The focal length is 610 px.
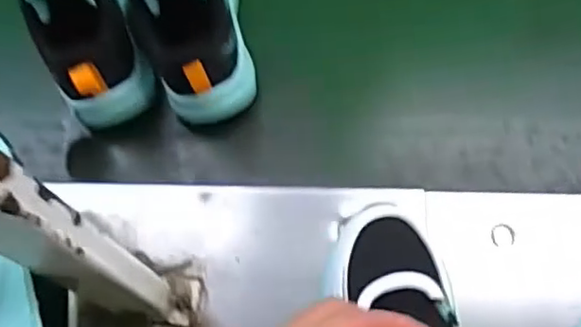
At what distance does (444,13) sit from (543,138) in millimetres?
220

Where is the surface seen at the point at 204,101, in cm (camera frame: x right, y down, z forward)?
(-6.5, -4.7, 47.2)

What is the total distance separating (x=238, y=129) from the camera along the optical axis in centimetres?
53.1

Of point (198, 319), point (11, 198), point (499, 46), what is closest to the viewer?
point (11, 198)

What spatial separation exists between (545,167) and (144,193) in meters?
0.307

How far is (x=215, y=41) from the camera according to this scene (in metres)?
0.458

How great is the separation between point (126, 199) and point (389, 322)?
251mm

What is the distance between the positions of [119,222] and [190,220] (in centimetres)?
5.2

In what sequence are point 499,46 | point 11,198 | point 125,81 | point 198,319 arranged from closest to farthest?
point 11,198 → point 198,319 → point 125,81 → point 499,46

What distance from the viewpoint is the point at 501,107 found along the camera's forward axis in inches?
24.49

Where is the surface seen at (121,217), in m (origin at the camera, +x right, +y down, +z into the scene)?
(-0.123, 0.039, 0.466)

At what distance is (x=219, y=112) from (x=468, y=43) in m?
0.294

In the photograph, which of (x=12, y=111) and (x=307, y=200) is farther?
(x=12, y=111)

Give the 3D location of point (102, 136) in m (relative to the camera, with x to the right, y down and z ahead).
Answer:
(-0.158, -0.023, 0.534)

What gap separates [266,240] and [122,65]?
0.176 m

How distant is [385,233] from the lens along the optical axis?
412mm

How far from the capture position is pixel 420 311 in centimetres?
34.8

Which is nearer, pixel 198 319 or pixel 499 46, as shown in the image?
pixel 198 319

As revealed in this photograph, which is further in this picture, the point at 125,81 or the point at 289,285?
the point at 125,81

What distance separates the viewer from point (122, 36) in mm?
490

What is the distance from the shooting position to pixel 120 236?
459mm

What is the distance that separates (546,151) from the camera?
463mm

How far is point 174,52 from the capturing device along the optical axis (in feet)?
1.465
